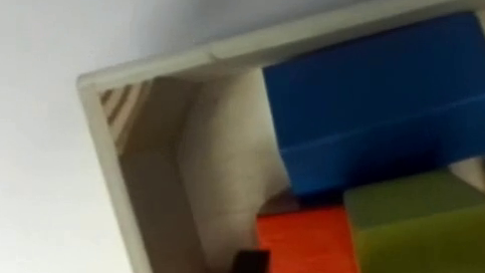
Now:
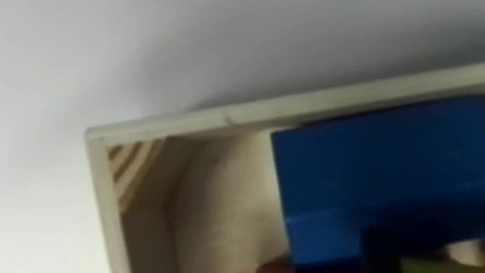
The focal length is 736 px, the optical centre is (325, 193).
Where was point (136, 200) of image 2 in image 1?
[132, 142]
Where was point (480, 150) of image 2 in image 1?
[468, 66]
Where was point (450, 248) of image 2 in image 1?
[453, 167]
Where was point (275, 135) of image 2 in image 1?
[267, 70]
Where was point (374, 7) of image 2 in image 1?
out of view
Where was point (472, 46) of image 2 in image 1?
out of view
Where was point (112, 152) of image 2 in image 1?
[104, 96]
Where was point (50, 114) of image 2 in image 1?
[52, 68]
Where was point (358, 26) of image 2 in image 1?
out of view
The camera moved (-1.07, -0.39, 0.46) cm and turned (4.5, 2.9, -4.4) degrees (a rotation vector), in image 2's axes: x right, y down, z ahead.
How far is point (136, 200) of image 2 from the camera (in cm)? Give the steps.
Same point in image 1: (132, 142)
Lens distortion: small
Without the rotation = (132, 142) rotated by (-4.5, -2.9, 4.4) degrees = (95, 183)
Disparity in x = 95 − 136 = -41 px
Pixels from centre = 95 − 325 = -230 px
Depth = (focal length × move right − pixels from centre × move ahead) / disparity = (736 × (-1.07) − (-230) × 0.46) / (-41) = (-787.52 − (-105.8)) / (-41) = -681.72 / (-41) = 16.6 cm
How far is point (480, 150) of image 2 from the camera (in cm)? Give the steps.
Same point in image 1: (468, 66)
Lens distortion: small
Without the rotation = (468, 66) rotated by (-4.5, -2.9, 4.4) degrees = (435, 135)
Disparity in x = 435 − 480 = -45 px
Pixels from centre = 435 − 325 = 110 px
Depth = (focal length × move right − pixels from centre × move ahead) / disparity = (736 × (-1.07) − 110 × 0.46) / (-45) = (-787.52 − 50.6) / (-45) = -838.12 / (-45) = 18.6 cm
